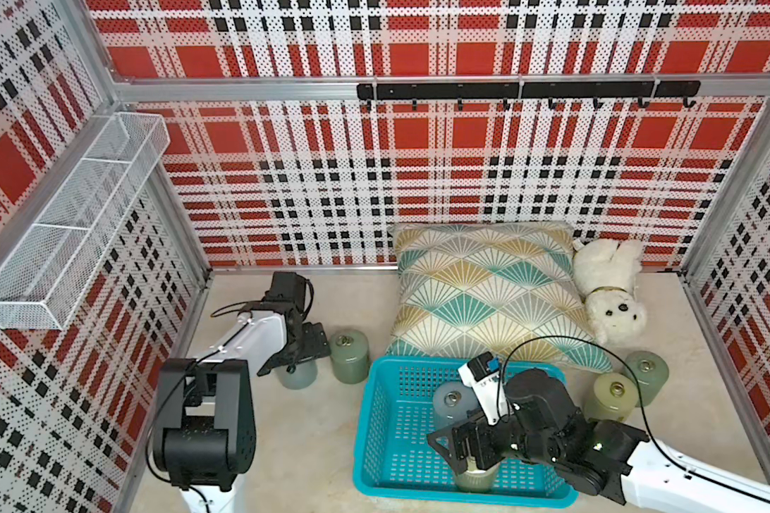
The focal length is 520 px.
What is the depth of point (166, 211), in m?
1.096
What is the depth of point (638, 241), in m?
1.227
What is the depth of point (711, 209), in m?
1.143
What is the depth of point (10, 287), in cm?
66.4
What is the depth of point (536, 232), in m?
1.120
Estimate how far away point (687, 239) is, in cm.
121.5
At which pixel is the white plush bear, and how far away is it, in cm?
(607, 274), 110.3 cm
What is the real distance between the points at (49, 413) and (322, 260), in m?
0.662
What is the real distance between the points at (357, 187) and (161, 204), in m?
0.409
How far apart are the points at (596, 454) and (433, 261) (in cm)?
55.4
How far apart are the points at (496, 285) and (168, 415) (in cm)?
61.6
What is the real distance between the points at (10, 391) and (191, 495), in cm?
35.3
